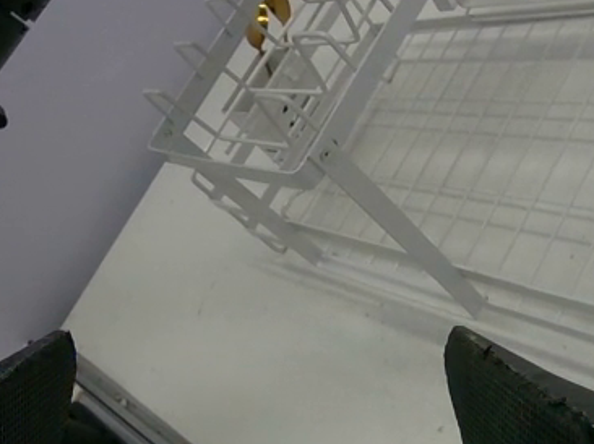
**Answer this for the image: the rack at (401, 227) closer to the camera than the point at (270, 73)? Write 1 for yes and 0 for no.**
1

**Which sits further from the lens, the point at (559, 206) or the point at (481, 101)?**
point at (481, 101)

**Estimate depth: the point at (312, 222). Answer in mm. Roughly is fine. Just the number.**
649

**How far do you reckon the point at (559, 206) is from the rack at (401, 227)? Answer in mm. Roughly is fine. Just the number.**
202

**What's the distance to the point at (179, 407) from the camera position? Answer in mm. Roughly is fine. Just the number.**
622

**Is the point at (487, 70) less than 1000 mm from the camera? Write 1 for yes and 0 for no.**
1

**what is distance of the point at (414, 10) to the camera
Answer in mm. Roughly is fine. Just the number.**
322

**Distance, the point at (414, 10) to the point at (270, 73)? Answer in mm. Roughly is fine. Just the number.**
348

